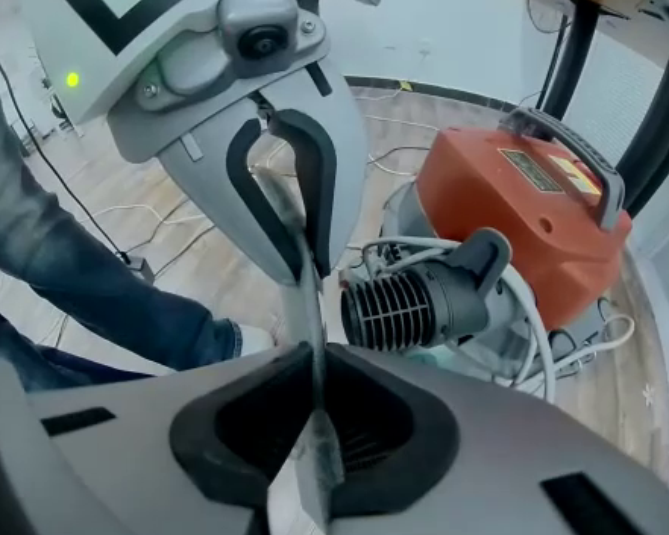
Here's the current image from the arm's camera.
point (x=331, y=329) camera distance: 0.554 m.
front-most of point (x=131, y=199), point (x=466, y=252): Point (x=466, y=252).
distance between point (x=437, y=115) and point (x=331, y=329): 1.423 m.
distance point (x=199, y=150) to point (x=466, y=252): 0.164 m.
camera distance difference point (x=113, y=288) vs point (x=516, y=255): 0.108 m.
deeper of point (x=199, y=150) and point (x=437, y=115): Point (x=437, y=115).
